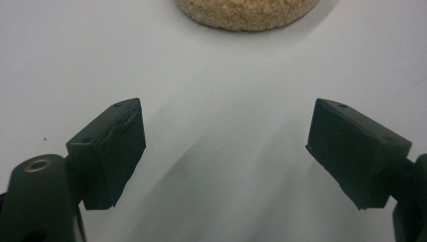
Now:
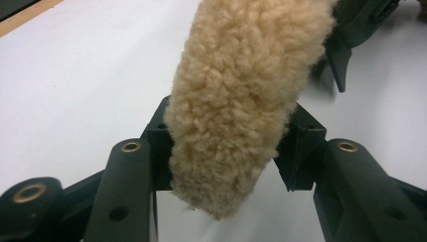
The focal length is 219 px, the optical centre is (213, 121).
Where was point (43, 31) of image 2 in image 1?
out of view
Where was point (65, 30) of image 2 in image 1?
out of view
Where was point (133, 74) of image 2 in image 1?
out of view
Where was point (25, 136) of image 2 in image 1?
out of view
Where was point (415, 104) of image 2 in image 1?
out of view
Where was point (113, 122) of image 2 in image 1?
out of view
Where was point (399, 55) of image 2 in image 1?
out of view
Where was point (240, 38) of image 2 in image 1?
out of view
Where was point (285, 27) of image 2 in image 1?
out of view
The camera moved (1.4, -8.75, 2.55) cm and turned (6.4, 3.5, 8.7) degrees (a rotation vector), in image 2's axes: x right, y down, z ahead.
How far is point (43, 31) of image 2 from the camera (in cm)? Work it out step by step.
In image 1: out of view, so can't triangulate
Depth by eye ≈ 28.3 cm
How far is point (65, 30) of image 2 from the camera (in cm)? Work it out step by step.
In image 1: out of view, so can't triangulate
Depth by eye ≈ 28.0 cm
